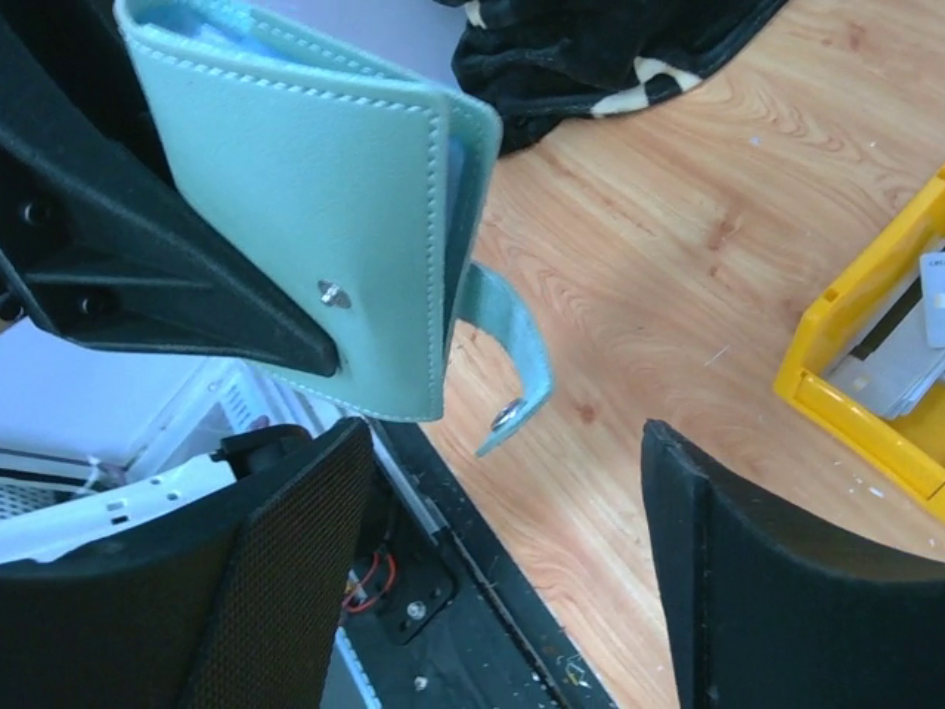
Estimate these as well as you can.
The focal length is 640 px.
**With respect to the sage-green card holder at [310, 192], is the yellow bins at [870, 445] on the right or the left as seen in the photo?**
right

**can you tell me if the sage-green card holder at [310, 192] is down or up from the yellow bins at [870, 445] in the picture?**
up

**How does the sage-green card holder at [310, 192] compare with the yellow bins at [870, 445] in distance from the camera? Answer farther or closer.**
closer

